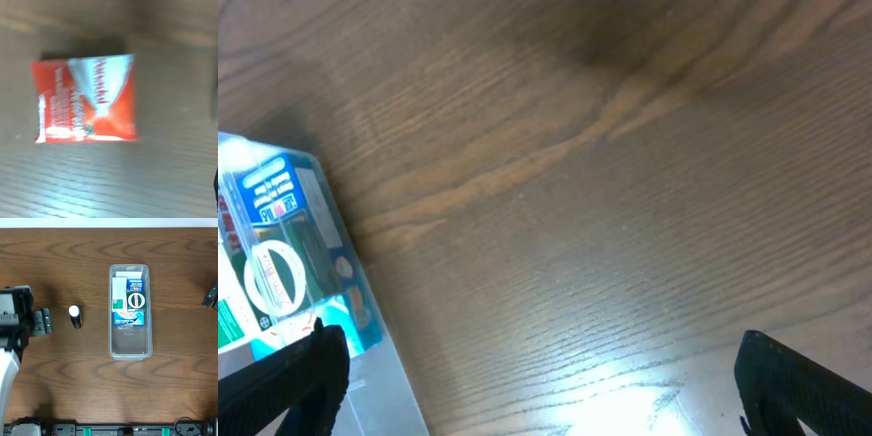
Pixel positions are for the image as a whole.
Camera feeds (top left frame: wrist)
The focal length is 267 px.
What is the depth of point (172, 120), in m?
0.246
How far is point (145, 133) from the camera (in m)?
0.245
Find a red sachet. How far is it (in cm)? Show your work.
Position in the image: (84, 98)
Edges: (38, 101), (134, 97)
Apparent size = sqrt((134 - 38)^2 + (101 - 97)^2) = 96 px
Real size ≈ 7.8 cm
Distance from the camera = focal length * real size / apparent size = 267 * 7.8 / 96 = 21.7 cm
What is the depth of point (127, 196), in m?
0.238
